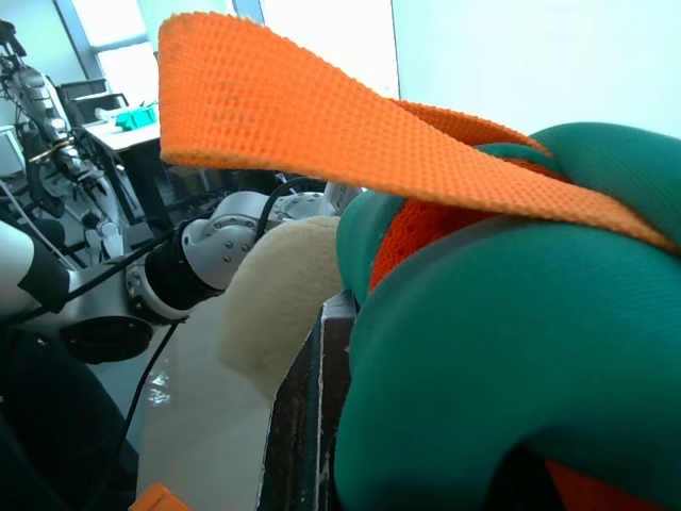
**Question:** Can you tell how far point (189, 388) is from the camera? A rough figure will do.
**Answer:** About 42 cm.

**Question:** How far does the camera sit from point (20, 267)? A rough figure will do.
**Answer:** About 29 cm.

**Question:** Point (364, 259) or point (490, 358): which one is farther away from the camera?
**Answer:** Point (364, 259).

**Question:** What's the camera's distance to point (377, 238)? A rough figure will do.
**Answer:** About 7 cm.

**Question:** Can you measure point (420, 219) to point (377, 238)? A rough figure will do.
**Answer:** About 1 cm.

